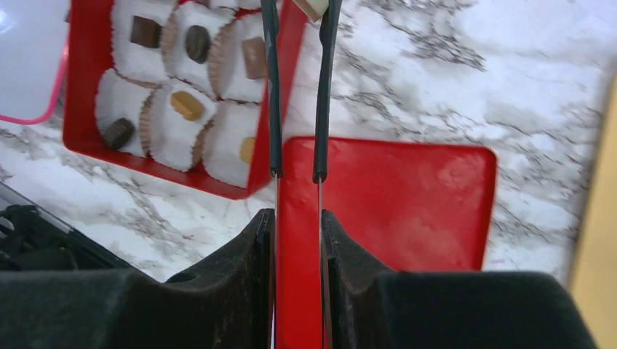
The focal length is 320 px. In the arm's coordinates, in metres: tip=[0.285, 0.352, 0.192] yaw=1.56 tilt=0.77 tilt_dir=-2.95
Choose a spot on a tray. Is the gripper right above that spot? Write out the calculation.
Tray: at (409, 192)
Where the gripper would land: (339, 175)
Offset right in the picture ≈ 0.068 m
Offset up in the picture ≈ -0.016 m
Picture right, in the arm's axes = (cos(yaw), sin(yaw)) = (cos(1.56), sin(1.56)) = (0.011, 1.000)
Picture up, in the arm's axes = (-sin(yaw), cos(yaw)) = (-1.000, 0.011)
Move = offset right * picture right + offset up * picture up = 0.068 * (0.011, 1.000) + (-0.016) * (-1.000, 0.011) = (0.017, 0.068) m
Goal = tip + move = (0.285, 0.352) + (0.017, 0.068) = (0.302, 0.420) m
Distance to move = sqrt(0.017^2 + 0.068^2) = 0.070 m
Lined up (within 0.02 m)? 0.070 >= 0.02, so no
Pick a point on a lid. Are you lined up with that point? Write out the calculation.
Lid: at (33, 25)
Where the gripper would land: (339, 175)
Offset right in the picture ≈ -0.297 m
Offset up in the picture ≈ 0.152 m
Picture right, in the arm's axes = (cos(yaw), sin(yaw)) = (cos(1.56), sin(1.56)) = (0.011, 1.000)
Picture up, in the arm's axes = (-sin(yaw), cos(yaw)) = (-1.000, 0.011)
Move = offset right * picture right + offset up * picture up = -0.297 * (0.011, 1.000) + 0.152 * (-1.000, 0.011) = (-0.155, -0.295) m
Goal = tip + move = (0.285, 0.352) + (-0.155, -0.295) = (0.130, 0.057) m
Distance to move = sqrt((-0.155)^2 + (-0.295)^2) = 0.333 m
Lined up (within 0.02 m)? 0.333 >= 0.02, so no
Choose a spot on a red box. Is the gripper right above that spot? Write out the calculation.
Red box: at (91, 61)
Where the gripper would land: (339, 175)
Offset right in the picture ≈ -0.242 m
Offset up in the picture ≈ 0.116 m
Picture right, in the arm's axes = (cos(yaw), sin(yaw)) = (cos(1.56), sin(1.56)) = (0.011, 1.000)
Picture up, in the arm's axes = (-sin(yaw), cos(yaw)) = (-1.000, 0.011)
Move = offset right * picture right + offset up * picture up = -0.242 * (0.011, 1.000) + 0.116 * (-1.000, 0.011) = (-0.119, -0.241) m
Goal = tip + move = (0.285, 0.352) + (-0.119, -0.241) = (0.166, 0.111) m
Distance to move = sqrt((-0.119)^2 + (-0.241)^2) = 0.269 m
Lined up (within 0.02 m)? 0.269 >= 0.02, so no
